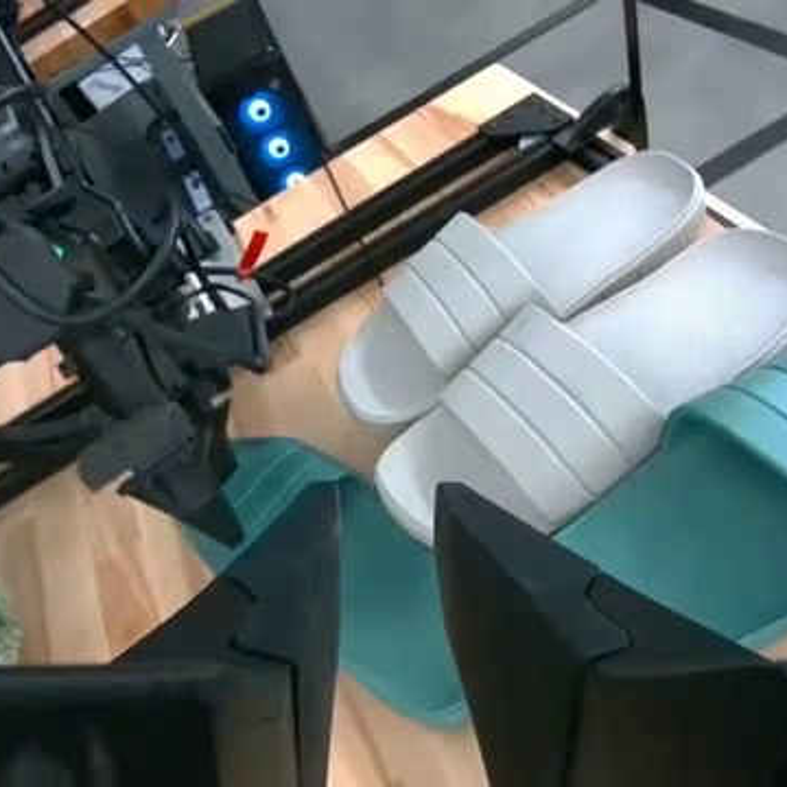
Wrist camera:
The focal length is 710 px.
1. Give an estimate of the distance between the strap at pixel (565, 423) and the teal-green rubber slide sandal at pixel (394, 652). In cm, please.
15.9 cm or so.
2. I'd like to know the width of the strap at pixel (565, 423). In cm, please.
It's about 9.5 cm across.
